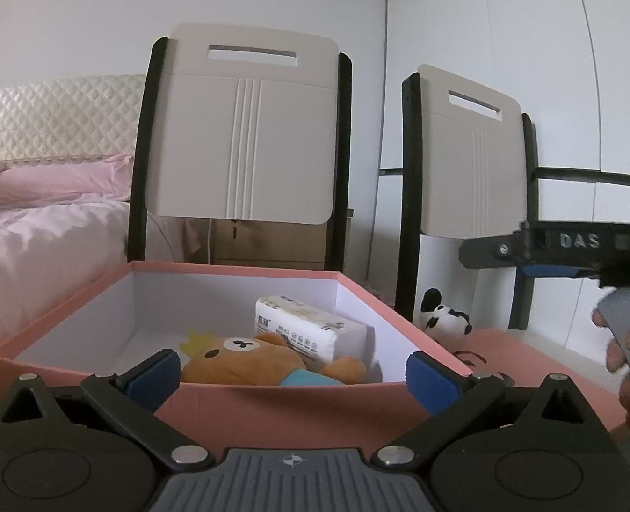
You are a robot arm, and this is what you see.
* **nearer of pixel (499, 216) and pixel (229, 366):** pixel (229, 366)
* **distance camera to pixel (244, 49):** 0.511 m
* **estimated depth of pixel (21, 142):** 0.966 m
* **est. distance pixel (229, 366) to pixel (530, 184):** 0.727 m
